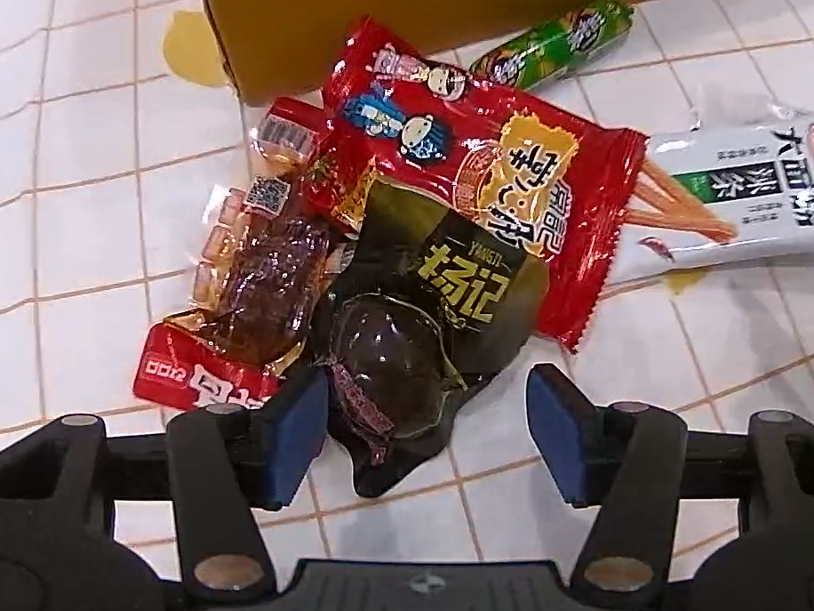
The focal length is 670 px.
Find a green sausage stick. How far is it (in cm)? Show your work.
Pixel: (557, 43)
Opposite edges: (542, 22), (566, 72)
Apparent span = sqrt((566 - 542)^2 + (72 - 22)^2) = 55 px
Physical span ≈ 2.3 cm
Depth = focal length * physical span / apparent span = 670 * 2.3 / 55 = 28.0 cm
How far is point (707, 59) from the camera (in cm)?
29.1
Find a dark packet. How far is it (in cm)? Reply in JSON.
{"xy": [424, 332], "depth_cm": 19.2}
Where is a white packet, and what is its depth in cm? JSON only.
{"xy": [762, 190], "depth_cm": 22.7}
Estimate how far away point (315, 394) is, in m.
0.128
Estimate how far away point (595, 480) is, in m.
0.100
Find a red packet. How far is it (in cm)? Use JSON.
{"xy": [484, 170], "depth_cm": 22.8}
